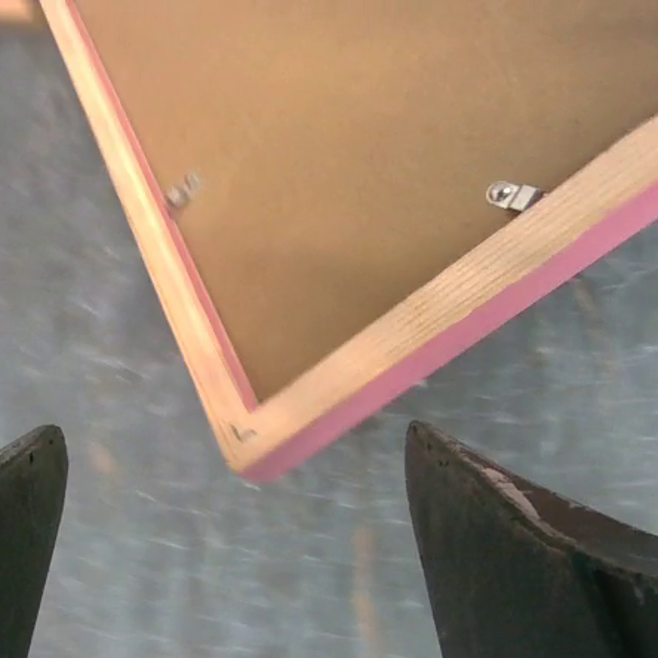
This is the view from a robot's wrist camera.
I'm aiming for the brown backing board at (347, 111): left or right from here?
right
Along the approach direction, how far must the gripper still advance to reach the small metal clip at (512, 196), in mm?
74 millimetres
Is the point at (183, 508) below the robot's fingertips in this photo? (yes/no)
yes
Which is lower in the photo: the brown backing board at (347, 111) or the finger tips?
the finger tips
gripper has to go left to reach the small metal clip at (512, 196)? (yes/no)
no
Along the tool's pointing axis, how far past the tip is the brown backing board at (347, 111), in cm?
13.3 centimetres
